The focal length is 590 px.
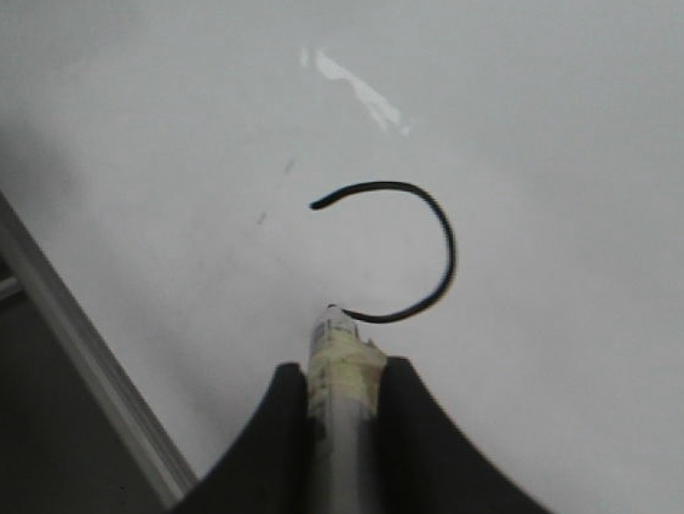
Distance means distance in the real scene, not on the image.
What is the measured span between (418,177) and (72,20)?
198mm

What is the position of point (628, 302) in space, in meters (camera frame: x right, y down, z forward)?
(0.077, 0.012, 0.161)

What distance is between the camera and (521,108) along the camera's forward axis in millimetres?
175

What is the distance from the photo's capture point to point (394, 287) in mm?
195

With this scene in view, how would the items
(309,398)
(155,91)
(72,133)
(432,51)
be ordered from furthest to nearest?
(72,133)
(155,91)
(432,51)
(309,398)

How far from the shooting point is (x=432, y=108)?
0.189 metres

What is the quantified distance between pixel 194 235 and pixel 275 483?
178 millimetres

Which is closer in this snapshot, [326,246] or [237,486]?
[237,486]

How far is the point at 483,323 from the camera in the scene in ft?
0.590

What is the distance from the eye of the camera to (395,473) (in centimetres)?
8.8

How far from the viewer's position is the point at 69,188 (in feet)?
0.920

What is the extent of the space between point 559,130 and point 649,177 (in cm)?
2.7

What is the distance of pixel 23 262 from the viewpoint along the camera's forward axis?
0.959 feet

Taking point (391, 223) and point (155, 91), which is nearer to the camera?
point (391, 223)

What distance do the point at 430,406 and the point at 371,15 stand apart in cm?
15.1

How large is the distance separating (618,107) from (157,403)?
202 mm

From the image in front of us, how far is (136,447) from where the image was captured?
0.248 meters

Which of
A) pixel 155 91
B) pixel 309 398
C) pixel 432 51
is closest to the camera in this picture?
pixel 309 398

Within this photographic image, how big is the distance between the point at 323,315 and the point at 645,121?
0.378 feet

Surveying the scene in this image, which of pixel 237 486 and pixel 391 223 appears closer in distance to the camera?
pixel 237 486

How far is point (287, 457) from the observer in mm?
80

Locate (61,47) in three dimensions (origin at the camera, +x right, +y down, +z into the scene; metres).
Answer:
(-0.135, -0.101, 0.287)

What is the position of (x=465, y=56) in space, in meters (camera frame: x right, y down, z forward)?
(0.038, -0.062, 0.184)
